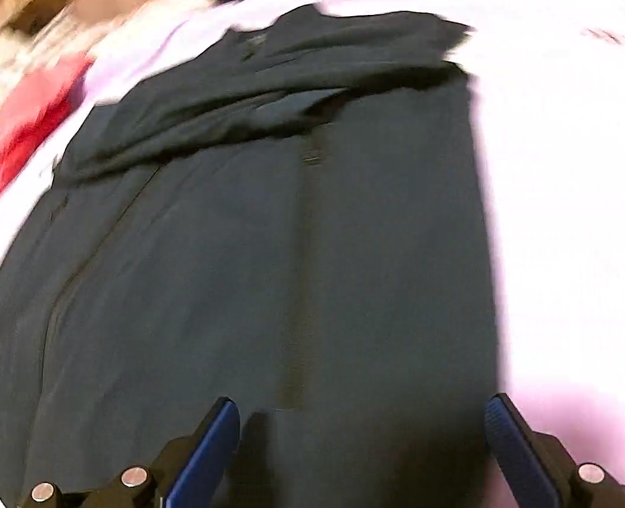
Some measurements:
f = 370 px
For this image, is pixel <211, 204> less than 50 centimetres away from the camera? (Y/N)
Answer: Y
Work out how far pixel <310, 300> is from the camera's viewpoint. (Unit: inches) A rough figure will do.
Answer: about 6 inches
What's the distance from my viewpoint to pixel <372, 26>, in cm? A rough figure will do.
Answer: about 36 centimetres
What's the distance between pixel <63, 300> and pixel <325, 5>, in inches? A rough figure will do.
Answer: about 24 inches
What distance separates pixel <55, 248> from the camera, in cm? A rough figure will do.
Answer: about 28 centimetres
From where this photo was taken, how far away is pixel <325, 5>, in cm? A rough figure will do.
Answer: about 56 centimetres
